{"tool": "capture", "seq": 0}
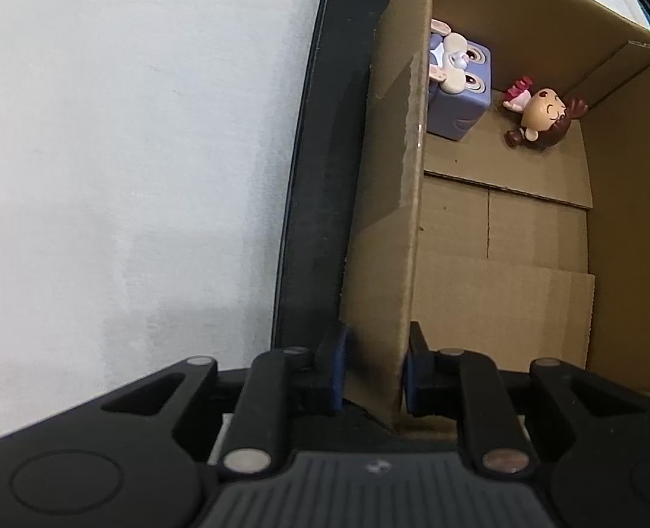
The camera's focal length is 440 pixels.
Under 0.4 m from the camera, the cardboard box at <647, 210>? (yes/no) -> yes
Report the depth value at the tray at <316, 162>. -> Around 0.231 m.
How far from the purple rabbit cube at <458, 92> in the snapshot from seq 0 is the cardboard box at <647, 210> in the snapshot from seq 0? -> Just about 0.126 m.
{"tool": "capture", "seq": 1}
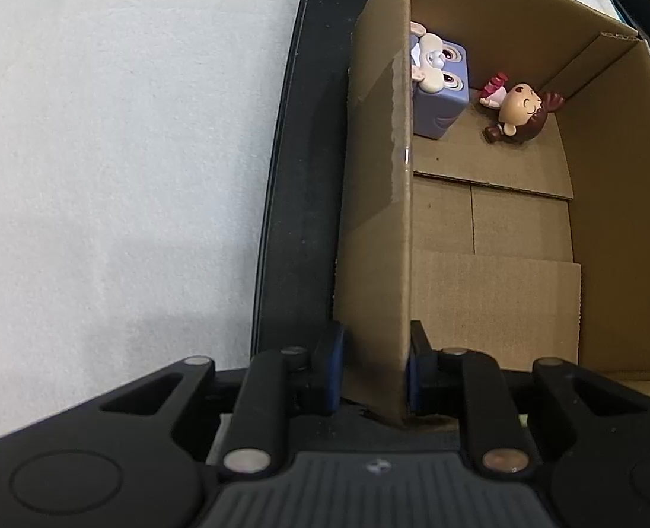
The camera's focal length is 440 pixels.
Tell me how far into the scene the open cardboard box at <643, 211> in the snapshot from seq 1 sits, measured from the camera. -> The open cardboard box at <643, 211> in the snapshot from seq 1 sits about 0.191 m away.
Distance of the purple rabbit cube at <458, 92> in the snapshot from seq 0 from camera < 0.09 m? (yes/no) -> no
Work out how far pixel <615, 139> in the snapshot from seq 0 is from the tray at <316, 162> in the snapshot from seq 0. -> That's roughly 0.184 m.
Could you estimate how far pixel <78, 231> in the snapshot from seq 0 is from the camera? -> It's roughly 0.203 m from the lens.
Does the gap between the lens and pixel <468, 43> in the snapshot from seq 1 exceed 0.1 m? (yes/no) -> yes
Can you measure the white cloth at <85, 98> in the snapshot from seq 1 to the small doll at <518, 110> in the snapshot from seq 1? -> About 0.253 m, straight-line.
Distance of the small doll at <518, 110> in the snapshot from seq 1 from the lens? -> Estimated at 0.236 m.
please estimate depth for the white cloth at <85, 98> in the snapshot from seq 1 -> Estimated at 0.210 m.
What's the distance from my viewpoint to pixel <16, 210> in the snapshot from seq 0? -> Looks like 0.196 m.
